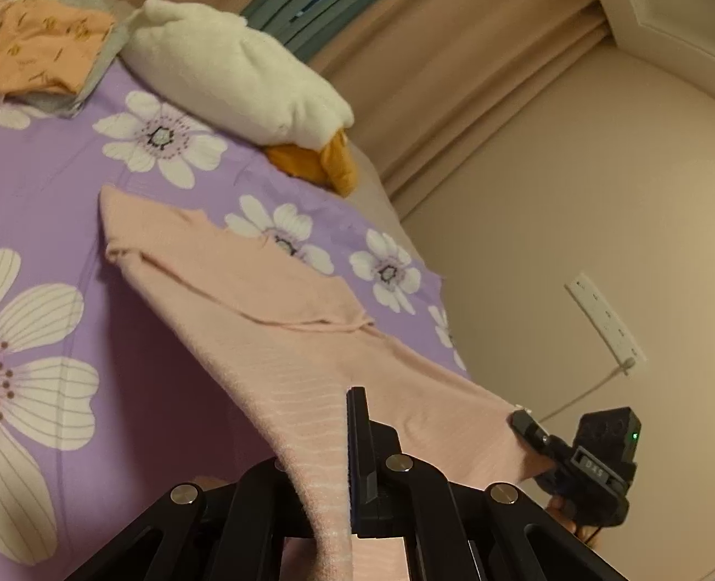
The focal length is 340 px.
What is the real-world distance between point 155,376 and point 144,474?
0.279ft

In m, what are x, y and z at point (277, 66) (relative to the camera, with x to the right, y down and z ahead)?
(-0.137, -0.402, 0.497)

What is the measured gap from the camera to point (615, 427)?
0.260 m

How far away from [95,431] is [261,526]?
0.196 m

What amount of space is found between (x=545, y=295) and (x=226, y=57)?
1193mm

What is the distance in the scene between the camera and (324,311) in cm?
48.8

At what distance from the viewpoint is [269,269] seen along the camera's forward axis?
0.465 m

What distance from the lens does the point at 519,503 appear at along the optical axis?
6.0 centimetres

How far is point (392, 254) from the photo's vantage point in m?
0.824

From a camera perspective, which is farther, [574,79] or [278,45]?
[574,79]

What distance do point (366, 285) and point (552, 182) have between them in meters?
1.045

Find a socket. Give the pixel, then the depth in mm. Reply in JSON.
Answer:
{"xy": [606, 324], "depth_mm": 919}

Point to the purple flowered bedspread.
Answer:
(18,197)

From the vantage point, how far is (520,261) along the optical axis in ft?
3.992

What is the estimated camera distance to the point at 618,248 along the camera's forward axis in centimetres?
95.7

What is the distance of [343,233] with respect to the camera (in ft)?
2.381

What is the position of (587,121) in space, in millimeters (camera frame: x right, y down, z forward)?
(1059, -794, 1147)

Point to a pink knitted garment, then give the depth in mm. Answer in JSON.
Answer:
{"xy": [249, 291], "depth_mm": 403}

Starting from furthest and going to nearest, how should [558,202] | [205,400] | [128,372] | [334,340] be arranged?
[558,202]
[334,340]
[205,400]
[128,372]

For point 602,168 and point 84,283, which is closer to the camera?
point 84,283

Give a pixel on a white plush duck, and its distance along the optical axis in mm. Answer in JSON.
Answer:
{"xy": [238, 77], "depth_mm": 466}
